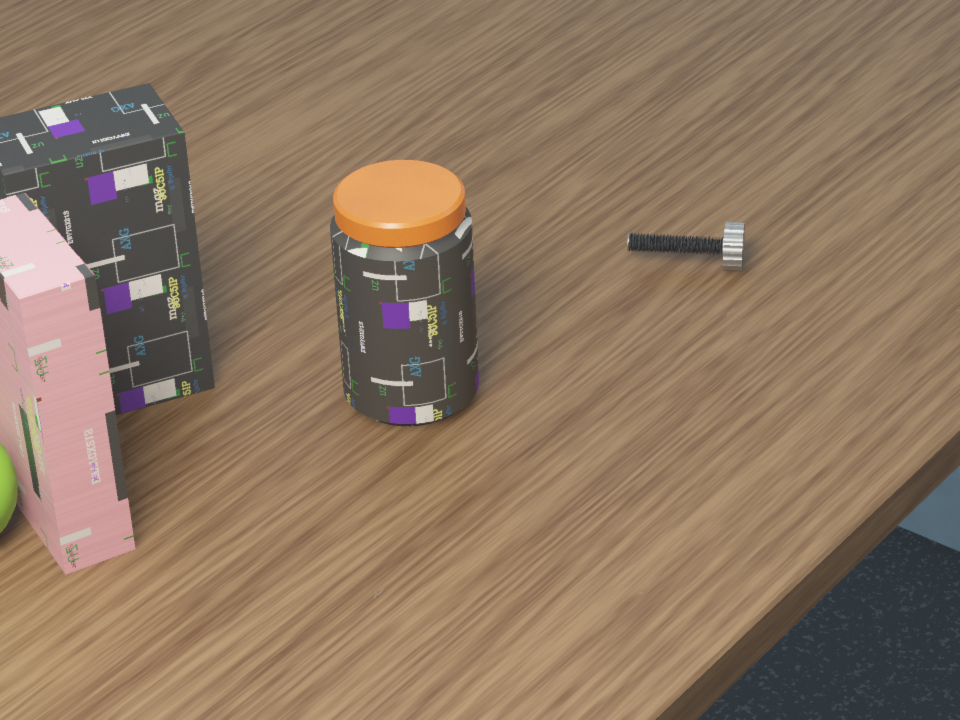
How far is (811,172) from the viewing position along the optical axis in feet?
5.17

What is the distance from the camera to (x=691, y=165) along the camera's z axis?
158.7 centimetres

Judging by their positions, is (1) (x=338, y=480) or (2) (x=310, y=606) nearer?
(2) (x=310, y=606)

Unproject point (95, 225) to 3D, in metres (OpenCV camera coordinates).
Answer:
(-0.203, -0.071, 1.316)

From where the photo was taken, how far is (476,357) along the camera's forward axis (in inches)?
53.92

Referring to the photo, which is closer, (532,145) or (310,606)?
(310,606)

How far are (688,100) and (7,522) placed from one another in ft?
1.95

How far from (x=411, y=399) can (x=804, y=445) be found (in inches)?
8.37

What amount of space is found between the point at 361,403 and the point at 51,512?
19.3 cm

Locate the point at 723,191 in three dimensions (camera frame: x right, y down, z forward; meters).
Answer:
(0.152, -0.105, 1.559)

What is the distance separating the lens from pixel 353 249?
1.31m

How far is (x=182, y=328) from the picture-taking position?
1.37 m

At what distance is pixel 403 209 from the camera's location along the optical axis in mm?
1302

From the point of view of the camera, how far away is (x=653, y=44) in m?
1.73

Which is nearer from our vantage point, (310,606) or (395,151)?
(310,606)

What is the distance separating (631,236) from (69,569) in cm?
41.0

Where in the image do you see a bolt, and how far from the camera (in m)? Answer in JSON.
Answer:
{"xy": [697, 244], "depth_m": 1.478}

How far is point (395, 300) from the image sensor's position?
1312mm
